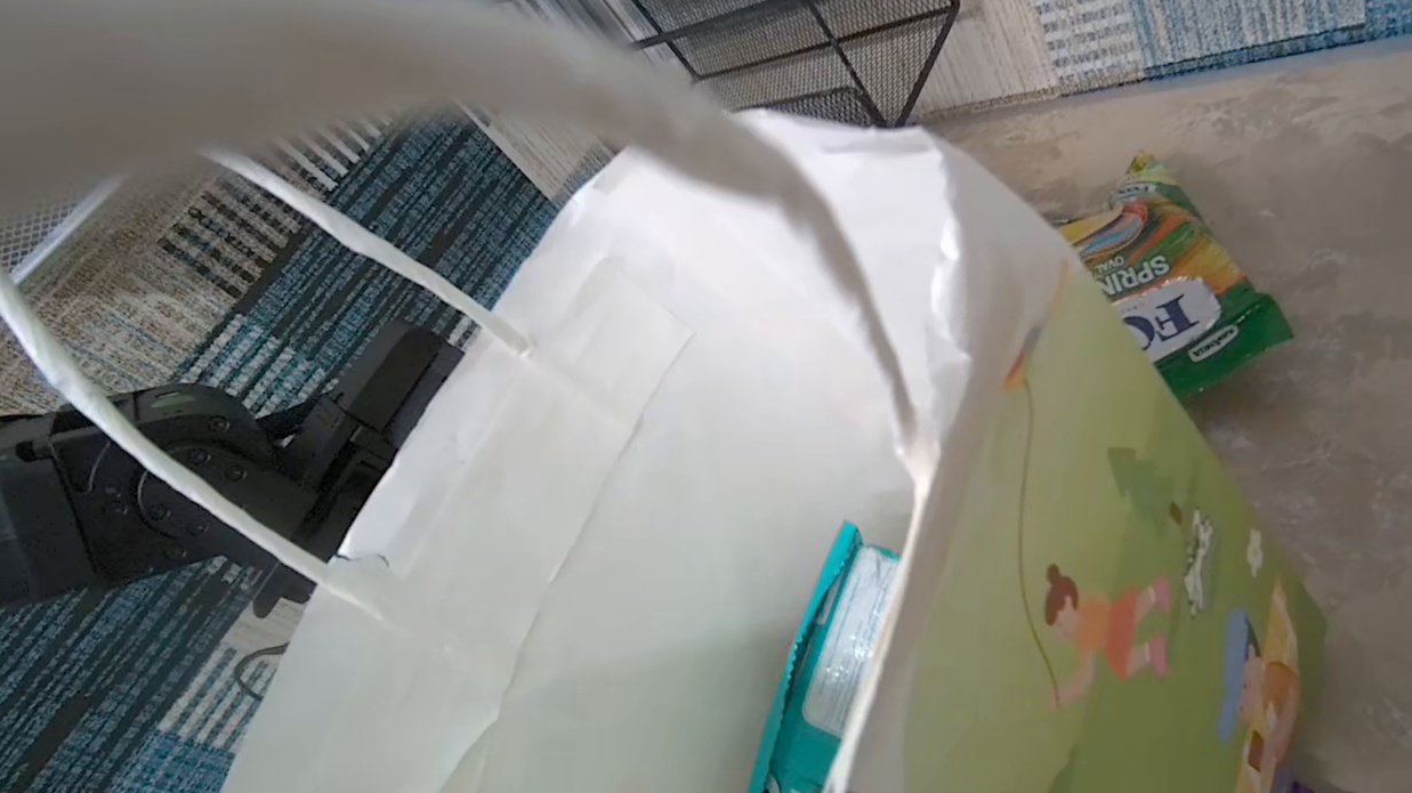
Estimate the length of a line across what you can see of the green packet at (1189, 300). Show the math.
True size ≈ 10.6 cm
Edges: (1113, 196), (1238, 365)
Size in pixels = √((1238 − 1113)² + (365 − 196)²) = 210 px
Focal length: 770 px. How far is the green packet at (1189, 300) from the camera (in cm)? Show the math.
Depth = focal length × true size ÷ size in pixels = 770 × 10.6 ÷ 210 = 38.9 cm
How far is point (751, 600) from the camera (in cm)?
26.6
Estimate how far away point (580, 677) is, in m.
0.236
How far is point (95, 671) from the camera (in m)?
0.577
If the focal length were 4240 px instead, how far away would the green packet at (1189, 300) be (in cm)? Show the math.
Depth = focal length × true size ÷ size in pixels = 4240 × 10.6 ÷ 210 = 214.0 cm
